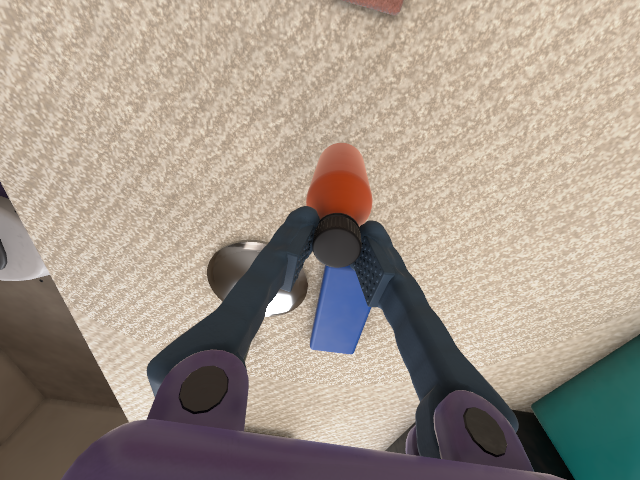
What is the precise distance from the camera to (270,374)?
572 millimetres

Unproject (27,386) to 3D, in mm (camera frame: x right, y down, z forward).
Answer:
(-2651, 1328, 2159)

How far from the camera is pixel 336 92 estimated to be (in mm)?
255

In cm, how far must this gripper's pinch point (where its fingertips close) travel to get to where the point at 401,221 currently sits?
22.8

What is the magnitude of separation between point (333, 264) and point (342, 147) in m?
0.121

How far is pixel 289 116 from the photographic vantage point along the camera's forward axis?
0.269 metres

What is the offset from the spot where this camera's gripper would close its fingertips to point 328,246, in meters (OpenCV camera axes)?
(-0.004, 0.005, -0.022)

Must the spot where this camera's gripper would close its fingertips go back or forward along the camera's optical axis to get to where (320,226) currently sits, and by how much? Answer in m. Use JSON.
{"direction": "back", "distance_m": 0.019}

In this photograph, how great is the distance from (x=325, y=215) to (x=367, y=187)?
1.44 inches

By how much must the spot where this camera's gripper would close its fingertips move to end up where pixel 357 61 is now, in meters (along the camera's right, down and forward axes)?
(0.029, -0.178, 0.105)

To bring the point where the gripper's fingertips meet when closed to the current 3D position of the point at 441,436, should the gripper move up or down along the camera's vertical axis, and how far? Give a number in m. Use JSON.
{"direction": "down", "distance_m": 0.048}

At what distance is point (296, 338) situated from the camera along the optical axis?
491 mm

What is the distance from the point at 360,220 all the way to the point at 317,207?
0.027m

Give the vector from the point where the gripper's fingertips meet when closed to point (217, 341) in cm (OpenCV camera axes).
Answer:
(-3.5, 2.8, -7.4)

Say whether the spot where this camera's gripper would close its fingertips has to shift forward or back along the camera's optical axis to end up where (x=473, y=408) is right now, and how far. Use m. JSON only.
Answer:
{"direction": "back", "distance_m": 0.077}

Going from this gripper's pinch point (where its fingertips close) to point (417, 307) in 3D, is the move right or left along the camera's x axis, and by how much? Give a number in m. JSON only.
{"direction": "right", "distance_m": 0.028}

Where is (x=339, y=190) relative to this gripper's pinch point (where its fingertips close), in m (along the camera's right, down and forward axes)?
(0.003, -0.026, 0.001)

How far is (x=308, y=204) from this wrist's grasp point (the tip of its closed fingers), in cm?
3.1

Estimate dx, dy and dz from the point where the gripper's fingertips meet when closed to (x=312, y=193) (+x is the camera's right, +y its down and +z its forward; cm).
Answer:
(-1.3, -2.7, 1.2)

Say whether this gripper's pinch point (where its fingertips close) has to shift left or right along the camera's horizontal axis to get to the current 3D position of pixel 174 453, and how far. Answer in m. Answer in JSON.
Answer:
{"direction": "left", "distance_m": 0.029}
